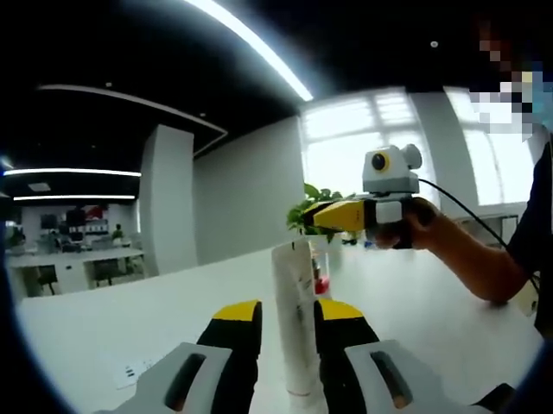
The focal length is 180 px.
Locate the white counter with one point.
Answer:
[130,328]

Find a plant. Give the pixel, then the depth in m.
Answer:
[295, 217], 0.914 m

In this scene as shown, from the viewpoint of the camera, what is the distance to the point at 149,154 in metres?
2.083

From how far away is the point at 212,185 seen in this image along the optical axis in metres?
3.408

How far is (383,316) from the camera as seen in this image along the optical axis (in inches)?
11.36

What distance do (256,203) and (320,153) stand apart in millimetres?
1260

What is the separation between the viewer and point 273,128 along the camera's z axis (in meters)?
2.744

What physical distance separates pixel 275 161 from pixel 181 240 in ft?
6.082

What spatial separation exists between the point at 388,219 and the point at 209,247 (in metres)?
3.761

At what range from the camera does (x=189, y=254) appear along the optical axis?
2.462 m

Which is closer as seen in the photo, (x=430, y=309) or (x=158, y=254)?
(x=430, y=309)

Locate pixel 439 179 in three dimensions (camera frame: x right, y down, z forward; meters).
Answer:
(1.896, -0.471, 1.632)

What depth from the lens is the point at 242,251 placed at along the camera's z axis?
3055 mm

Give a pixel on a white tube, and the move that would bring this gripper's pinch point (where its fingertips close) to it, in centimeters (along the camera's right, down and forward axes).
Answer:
[294,319], offset (0.8, 1.9, -1.3)

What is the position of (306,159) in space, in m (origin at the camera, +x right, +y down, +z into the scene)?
(0.294, -0.829, 2.518)

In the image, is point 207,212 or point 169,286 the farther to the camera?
point 207,212

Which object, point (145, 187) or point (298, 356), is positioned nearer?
point (298, 356)

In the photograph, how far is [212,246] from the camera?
11.258ft

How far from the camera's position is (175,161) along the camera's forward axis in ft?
7.613

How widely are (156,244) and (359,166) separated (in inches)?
114.11
